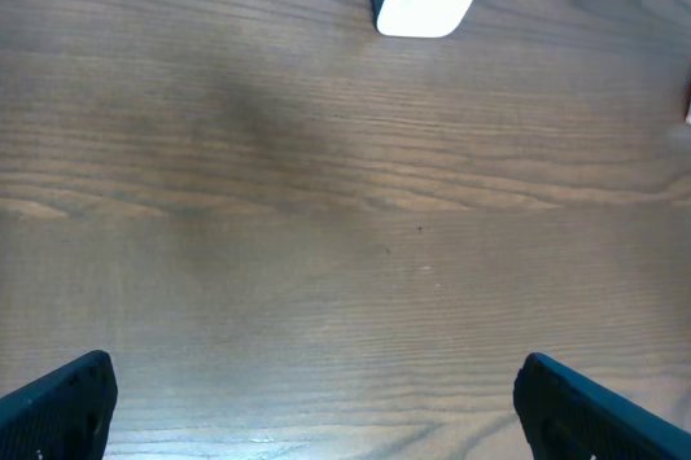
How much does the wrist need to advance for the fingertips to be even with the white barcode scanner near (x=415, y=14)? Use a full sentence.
Along the gripper's pointing direction, the white barcode scanner near (x=415, y=14) lies ahead of the fingertips by 38.3cm.
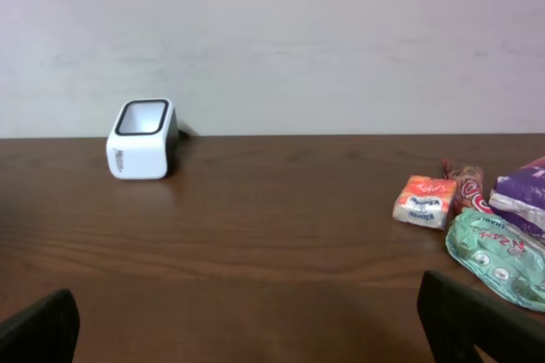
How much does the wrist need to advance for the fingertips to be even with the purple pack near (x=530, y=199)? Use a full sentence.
Along the gripper's pointing direction, the purple pack near (x=530, y=199) lies ahead of the fingertips by 22.8cm.
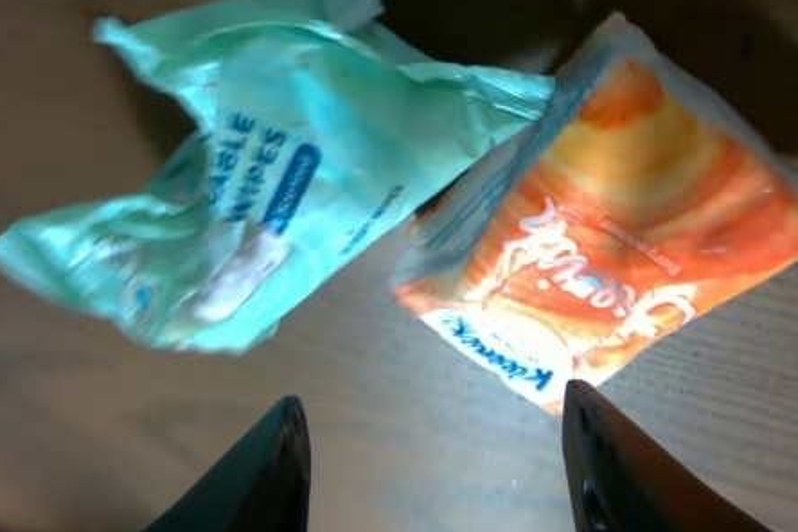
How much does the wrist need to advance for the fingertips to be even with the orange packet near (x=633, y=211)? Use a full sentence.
Along the gripper's pointing direction, the orange packet near (x=633, y=211) lies ahead of the fingertips by 2.2cm.
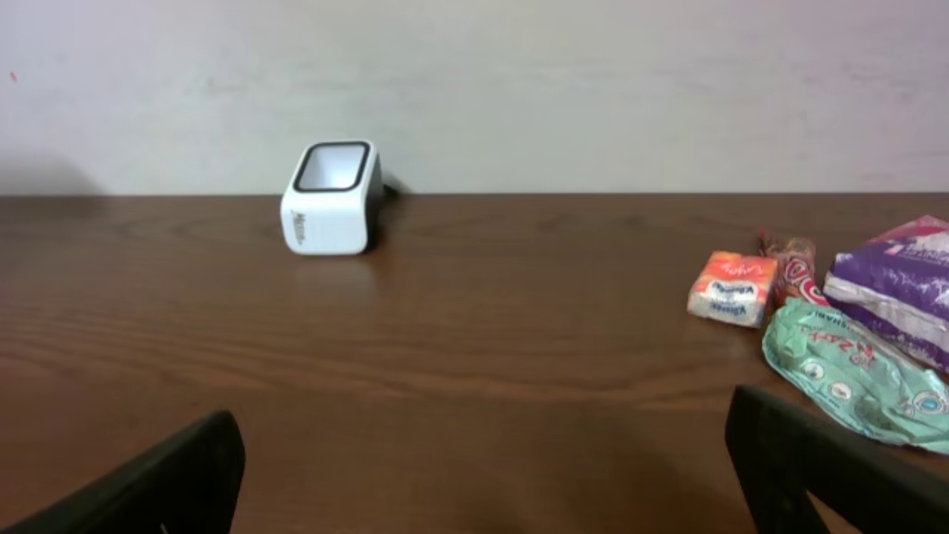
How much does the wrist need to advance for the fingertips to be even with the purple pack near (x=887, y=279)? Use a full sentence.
Along the gripper's pointing direction, the purple pack near (x=887, y=279) lies ahead of the fingertips by 23.0cm.
